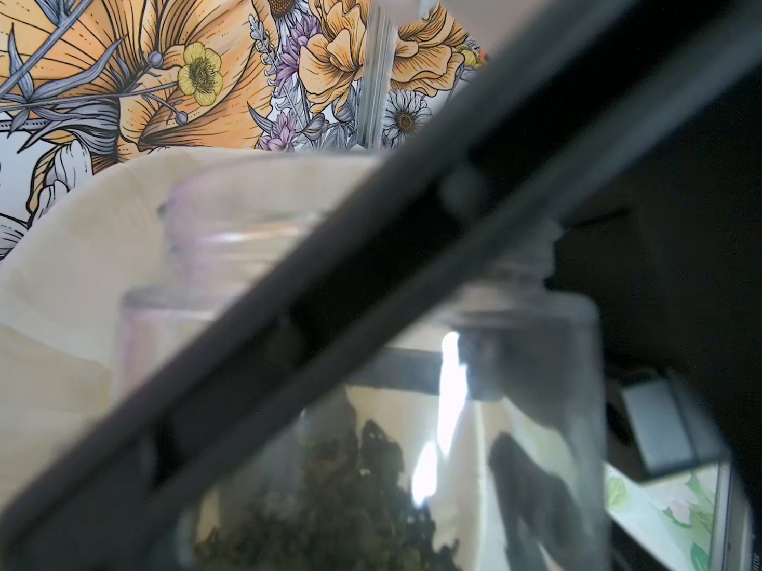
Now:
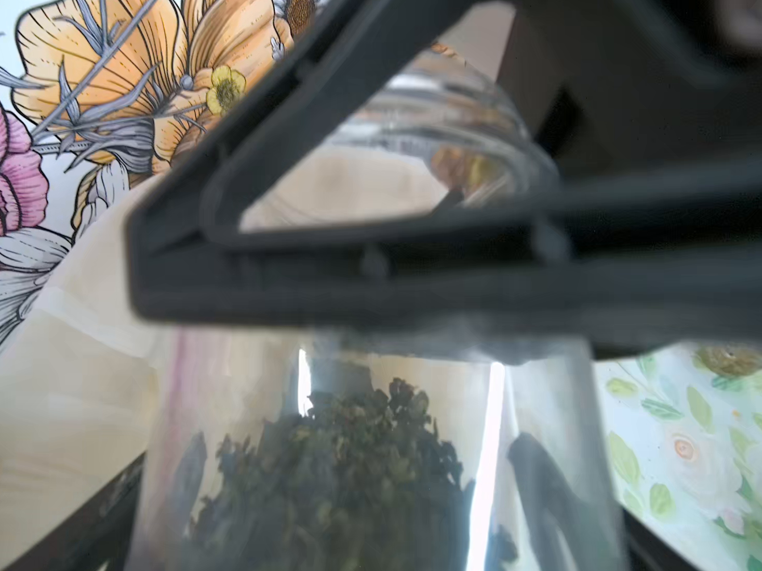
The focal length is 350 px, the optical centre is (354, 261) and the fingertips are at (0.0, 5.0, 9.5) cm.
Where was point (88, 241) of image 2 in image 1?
[39, 234]
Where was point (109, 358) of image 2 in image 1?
[61, 362]
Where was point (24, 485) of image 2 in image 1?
out of view
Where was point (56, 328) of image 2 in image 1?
out of view
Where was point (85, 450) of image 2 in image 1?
[31, 463]
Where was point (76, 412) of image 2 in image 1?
[22, 421]
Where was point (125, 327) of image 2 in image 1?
[79, 327]
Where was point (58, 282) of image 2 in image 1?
[2, 280]
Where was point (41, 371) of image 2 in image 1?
out of view
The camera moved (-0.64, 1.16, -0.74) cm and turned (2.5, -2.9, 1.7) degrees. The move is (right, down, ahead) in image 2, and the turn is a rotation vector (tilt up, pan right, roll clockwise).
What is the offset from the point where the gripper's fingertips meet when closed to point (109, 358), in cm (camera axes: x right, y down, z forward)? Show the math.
In image 1: (61, 362)
Lens distortion: small
Corrected for the turn = (61, 362) rotated by (-2.5, 2.9, -1.7) degrees = (89, 383)
Disparity in y = 383 - 358 = 25 px
Pixels from centre = 383 - 261 = 122 px
Depth = (focal length × move down - pixels from centre × move ahead) / disparity = (350 × 1.16 - 122 × (-0.74)) / 25 = (406 - (-90.28)) / 25 = 496.28 / 25 = 19.9 cm
Right of the camera ≈ -13.9 cm
Down from the camera ≈ 5.2 cm
From the fingertips = (right, down, depth) - fingertips = (-13.9, 5.2, 19.9) - (0.0, 5.0, 9.5) = (-13.9, 0.2, 10.4) cm
Is that point where the fingertips would close? no
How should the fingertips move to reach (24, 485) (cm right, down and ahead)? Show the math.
In image 1: out of view, so can't triangulate
Estimated depth ≈ 15.2 cm
Right of the camera ≈ -14.3 cm
Down from the camera ≈ 9.2 cm
From the fingertips = (right, down, depth) - fingertips = (-14.3, 9.2, 15.2) - (0.0, 5.0, 9.5) = (-14.3, 4.2, 5.7) cm
Is that point where the fingertips would close? no
